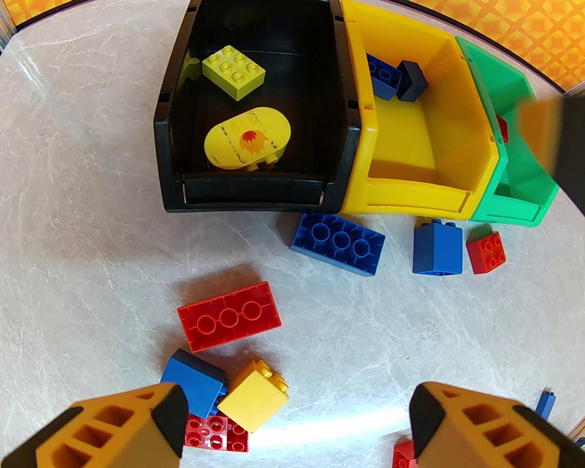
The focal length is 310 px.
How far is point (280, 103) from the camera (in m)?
0.24
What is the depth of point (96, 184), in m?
0.21
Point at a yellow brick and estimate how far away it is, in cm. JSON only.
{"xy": [226, 67], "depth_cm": 21.9}
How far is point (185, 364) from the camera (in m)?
0.18
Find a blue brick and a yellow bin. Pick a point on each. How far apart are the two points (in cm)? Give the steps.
Blue brick: at (332, 239), depth: about 21.5 cm
Yellow bin: at (427, 156), depth: about 26.2 cm
Difference in the image plane: about 12.9 cm
Depth difference = 26.2 - 21.5 = 4.7 cm
Distance = sqrt(difference in the image plane^2 + depth difference^2) = sqrt(12.9^2 + 4.7^2) = 13.7 cm
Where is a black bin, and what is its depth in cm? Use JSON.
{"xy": [297, 39], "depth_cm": 23.3}
